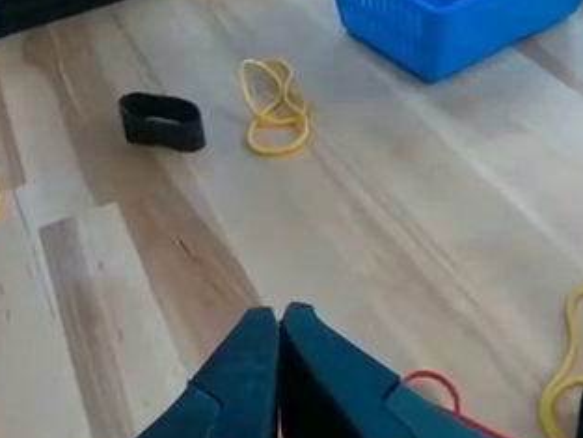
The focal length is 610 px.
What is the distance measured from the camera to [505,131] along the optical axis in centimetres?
34.7

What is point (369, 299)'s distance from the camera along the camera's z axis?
0.27 m

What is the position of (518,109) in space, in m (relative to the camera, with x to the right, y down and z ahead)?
(0.127, -0.062, 0.359)

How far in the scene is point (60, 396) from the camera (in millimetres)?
244

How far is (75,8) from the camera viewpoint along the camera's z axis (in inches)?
18.28

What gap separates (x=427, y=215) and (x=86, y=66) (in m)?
0.26

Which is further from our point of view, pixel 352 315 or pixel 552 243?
pixel 552 243

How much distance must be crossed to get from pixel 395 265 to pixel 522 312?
56 mm

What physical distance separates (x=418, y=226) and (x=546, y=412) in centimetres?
10.2

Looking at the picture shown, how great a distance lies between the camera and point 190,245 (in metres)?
0.30

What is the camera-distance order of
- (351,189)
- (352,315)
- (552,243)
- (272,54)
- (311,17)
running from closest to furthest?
(352,315)
(552,243)
(351,189)
(272,54)
(311,17)

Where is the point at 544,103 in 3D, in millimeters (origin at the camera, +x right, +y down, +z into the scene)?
(142, -65, 361)

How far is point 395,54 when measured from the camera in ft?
1.27

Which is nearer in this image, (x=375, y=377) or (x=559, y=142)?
(x=375, y=377)

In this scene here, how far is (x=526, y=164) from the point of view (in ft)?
1.08

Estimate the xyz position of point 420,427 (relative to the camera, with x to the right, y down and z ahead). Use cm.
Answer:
(1.3, 2.2, 6.4)

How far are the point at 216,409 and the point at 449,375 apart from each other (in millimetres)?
201

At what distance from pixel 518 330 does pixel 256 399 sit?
218 millimetres

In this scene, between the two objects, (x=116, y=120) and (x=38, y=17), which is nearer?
(x=116, y=120)

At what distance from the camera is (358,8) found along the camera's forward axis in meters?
0.39

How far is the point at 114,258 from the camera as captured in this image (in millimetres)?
295

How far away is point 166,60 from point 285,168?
142 millimetres

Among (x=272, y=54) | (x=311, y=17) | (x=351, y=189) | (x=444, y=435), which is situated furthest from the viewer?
(x=311, y=17)
